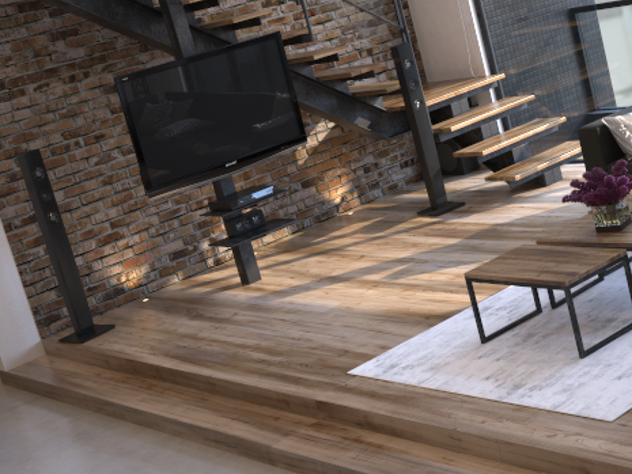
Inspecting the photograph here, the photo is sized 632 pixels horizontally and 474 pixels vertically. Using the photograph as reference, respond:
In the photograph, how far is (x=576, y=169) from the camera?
28.3 ft

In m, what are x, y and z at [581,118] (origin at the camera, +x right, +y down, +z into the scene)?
(1.94, -0.87, 8.67)

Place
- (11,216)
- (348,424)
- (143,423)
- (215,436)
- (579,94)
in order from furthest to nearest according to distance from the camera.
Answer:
(579,94) > (11,216) > (143,423) > (215,436) > (348,424)

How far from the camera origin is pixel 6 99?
25.6ft

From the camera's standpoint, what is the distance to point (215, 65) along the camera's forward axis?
7.54 m

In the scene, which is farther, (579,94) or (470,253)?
(579,94)

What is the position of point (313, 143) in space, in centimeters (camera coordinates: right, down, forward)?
(-2, -71, 914)

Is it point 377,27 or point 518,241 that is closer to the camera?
point 518,241

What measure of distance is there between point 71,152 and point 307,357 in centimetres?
275

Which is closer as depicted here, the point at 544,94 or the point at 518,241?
the point at 518,241

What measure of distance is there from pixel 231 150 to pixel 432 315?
6.78 feet

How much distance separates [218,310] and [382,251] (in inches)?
44.3

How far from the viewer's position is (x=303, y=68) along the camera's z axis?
843 centimetres

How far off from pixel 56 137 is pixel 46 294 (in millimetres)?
1009

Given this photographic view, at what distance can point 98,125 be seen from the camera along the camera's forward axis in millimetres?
8155

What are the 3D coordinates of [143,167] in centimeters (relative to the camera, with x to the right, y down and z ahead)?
(-102, -41, 729)

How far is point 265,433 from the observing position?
218 inches

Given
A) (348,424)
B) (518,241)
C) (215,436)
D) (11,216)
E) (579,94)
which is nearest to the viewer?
(348,424)

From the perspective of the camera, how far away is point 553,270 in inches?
202

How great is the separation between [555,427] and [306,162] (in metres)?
4.92

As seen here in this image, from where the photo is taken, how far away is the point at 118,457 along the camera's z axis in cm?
607

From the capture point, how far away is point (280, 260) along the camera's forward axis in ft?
27.4

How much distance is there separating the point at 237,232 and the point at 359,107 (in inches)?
64.7
